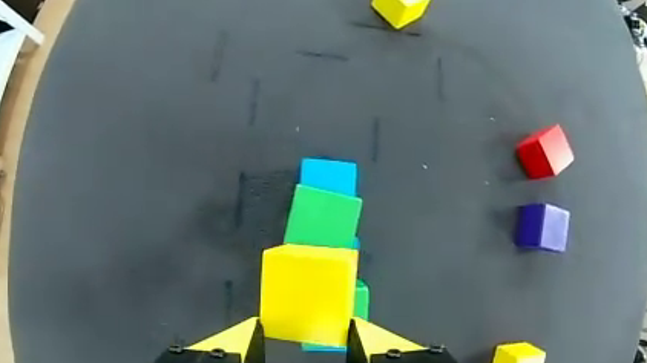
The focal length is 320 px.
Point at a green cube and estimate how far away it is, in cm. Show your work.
Location: (325, 216)
Edge pixels: (290, 213), (356, 228)
Size in pixels = sqrt((356 - 290)^2 + (228 - 213)^2) = 68 px
Actual size ≈ 3.0 cm
Depth = focal length * actual size / size in pixels = 320 * 3.0 / 68 = 14.1 cm
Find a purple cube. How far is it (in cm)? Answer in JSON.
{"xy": [543, 222], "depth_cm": 17.5}
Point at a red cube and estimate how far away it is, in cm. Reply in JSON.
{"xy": [543, 153], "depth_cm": 18.0}
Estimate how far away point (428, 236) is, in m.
0.203
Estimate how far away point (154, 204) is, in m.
0.202
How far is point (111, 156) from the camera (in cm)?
20.4
